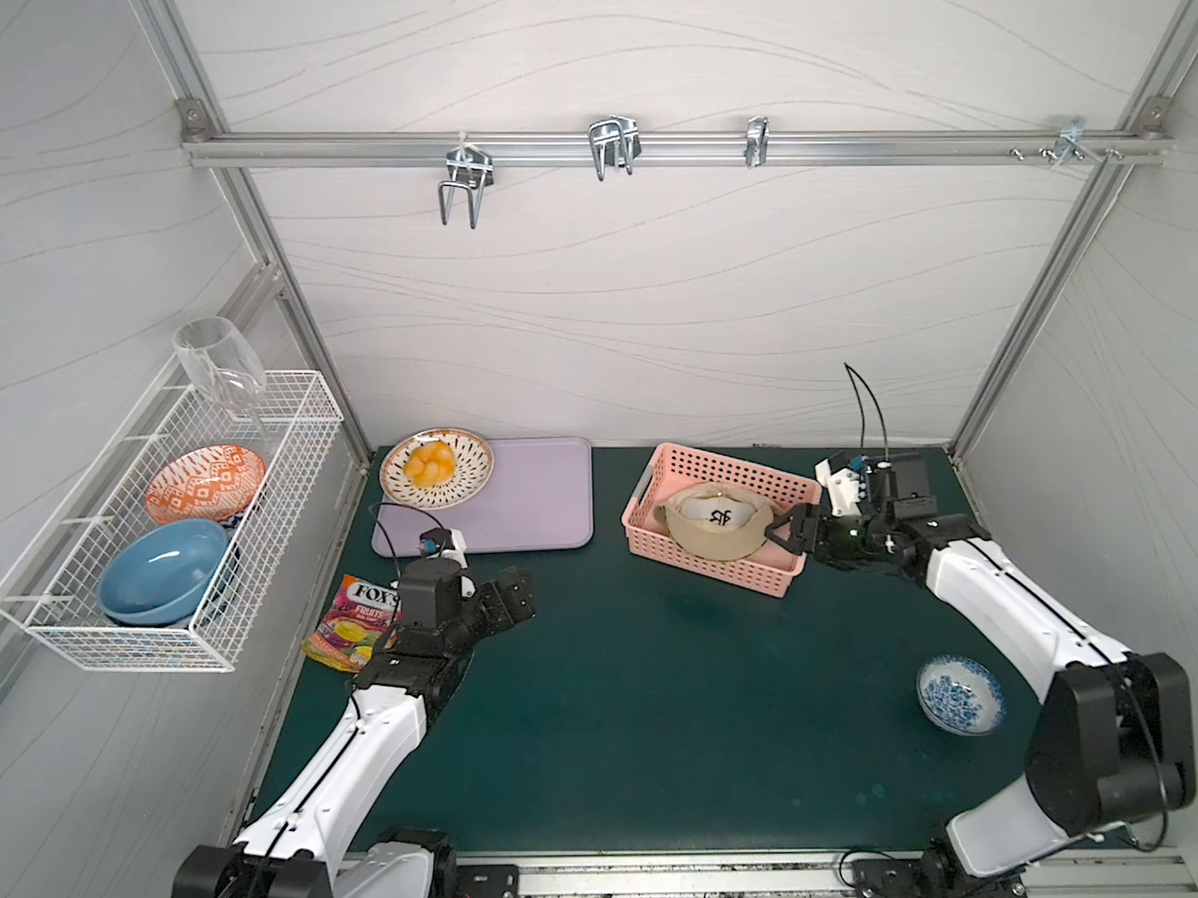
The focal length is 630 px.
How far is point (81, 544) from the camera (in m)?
0.597
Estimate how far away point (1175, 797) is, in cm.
46.1
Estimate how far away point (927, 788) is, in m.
0.836
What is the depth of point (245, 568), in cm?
62.4
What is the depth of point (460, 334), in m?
1.058
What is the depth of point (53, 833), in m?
0.598
